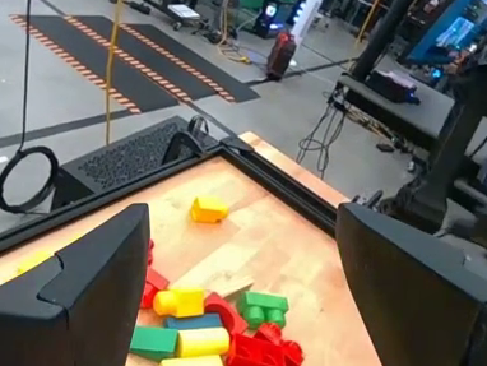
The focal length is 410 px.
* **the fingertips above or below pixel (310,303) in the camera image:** Above
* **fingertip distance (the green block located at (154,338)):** 40 centimeters
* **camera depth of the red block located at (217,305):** 52 centimeters
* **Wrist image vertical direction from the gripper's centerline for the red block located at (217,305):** Down
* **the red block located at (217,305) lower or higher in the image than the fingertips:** Lower
